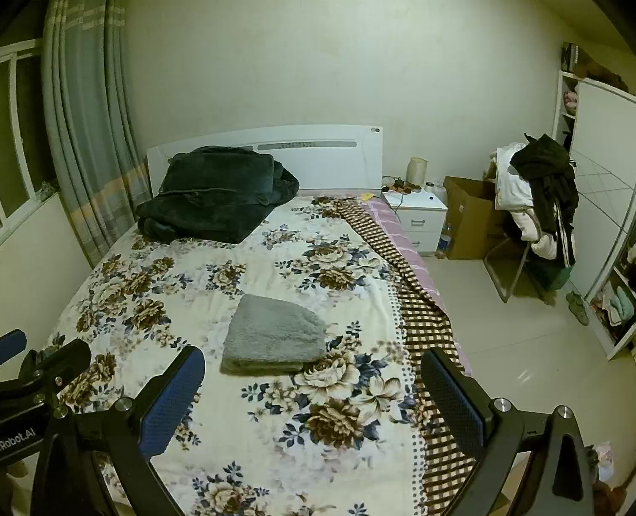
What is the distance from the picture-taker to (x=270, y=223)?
141.8cm

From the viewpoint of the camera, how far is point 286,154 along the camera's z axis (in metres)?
1.694

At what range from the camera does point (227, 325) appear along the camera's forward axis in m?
0.854

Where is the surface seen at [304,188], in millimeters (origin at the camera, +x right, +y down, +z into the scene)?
(-92, -499, 1813)

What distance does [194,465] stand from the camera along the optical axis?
46.4 cm

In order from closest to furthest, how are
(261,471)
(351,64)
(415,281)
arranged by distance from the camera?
(261,471) → (415,281) → (351,64)

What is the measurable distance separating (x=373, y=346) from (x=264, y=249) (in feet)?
2.296

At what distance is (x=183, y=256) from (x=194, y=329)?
48.6 centimetres

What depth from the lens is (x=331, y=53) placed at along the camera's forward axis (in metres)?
1.367

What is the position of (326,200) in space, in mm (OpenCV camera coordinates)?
(57, -363, 1616)

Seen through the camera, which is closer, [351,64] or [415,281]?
[415,281]

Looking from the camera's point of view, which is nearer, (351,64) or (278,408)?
(278,408)

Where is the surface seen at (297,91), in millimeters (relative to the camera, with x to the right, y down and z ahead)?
(-135, -1158, 1524)

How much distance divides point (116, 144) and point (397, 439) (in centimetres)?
222.3

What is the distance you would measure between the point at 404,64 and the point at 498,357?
2046mm

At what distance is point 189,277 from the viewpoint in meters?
1.049

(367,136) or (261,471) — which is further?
(367,136)

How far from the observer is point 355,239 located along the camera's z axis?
127.5cm

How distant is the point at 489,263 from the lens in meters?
1.854

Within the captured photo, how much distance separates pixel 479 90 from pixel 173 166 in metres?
2.305

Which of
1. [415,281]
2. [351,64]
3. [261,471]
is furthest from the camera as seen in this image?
[351,64]

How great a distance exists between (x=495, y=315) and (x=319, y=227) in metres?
1.345

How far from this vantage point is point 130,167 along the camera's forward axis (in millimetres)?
1515
